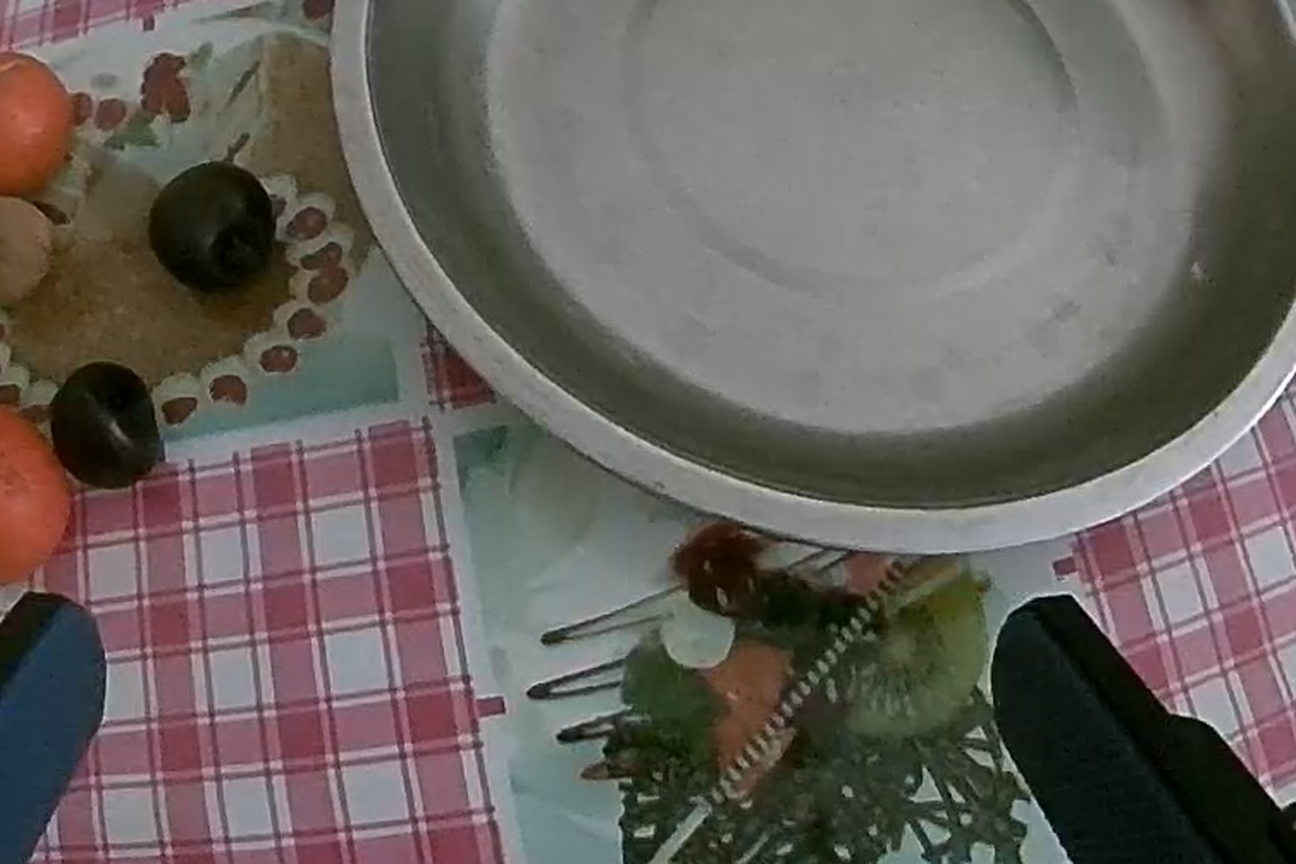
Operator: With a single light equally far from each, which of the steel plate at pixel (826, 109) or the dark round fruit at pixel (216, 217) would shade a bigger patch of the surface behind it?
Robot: The steel plate
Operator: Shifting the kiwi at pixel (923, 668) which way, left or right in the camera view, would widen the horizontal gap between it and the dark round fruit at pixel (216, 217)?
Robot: Right
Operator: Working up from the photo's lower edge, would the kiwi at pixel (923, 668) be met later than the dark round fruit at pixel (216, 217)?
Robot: No
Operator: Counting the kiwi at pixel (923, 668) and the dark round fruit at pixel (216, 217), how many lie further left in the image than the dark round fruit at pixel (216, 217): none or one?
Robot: None
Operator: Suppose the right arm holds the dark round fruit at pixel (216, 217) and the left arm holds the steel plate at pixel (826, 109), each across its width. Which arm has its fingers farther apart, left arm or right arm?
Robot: Left arm
